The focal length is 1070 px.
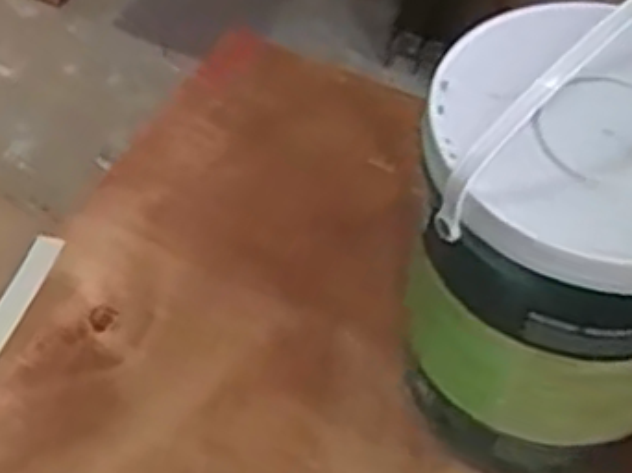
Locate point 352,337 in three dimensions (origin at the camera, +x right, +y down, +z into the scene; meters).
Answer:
(0.024, 0.066, 0.713)

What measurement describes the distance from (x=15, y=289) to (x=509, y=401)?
0.320 metres

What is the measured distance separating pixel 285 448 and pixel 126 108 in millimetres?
851

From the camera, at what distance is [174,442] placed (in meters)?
0.648

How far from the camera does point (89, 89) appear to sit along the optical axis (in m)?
1.472

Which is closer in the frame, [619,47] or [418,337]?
[619,47]

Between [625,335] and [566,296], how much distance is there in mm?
45

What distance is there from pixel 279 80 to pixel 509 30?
396mm

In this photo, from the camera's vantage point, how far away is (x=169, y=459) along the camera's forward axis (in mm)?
640

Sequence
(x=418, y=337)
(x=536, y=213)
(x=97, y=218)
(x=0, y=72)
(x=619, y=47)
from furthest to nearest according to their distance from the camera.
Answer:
1. (x=0, y=72)
2. (x=97, y=218)
3. (x=418, y=337)
4. (x=619, y=47)
5. (x=536, y=213)

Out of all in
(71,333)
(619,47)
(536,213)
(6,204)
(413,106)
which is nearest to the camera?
(536,213)

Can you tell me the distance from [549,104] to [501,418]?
7.17 inches

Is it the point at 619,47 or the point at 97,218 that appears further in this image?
the point at 97,218

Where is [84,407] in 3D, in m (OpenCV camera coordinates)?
(-0.143, 0.105, 0.666)

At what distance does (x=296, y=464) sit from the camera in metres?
0.659

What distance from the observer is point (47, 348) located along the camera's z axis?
69.7cm

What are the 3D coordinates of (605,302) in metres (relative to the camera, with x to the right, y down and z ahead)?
(0.130, 0.029, 0.483)

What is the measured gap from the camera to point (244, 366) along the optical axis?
69.1 centimetres

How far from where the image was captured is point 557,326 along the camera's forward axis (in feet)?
1.675

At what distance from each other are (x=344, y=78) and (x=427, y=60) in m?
0.603

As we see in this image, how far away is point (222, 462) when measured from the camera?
0.651 meters

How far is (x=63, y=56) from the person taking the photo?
1524 millimetres

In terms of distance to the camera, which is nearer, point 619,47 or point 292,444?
point 619,47
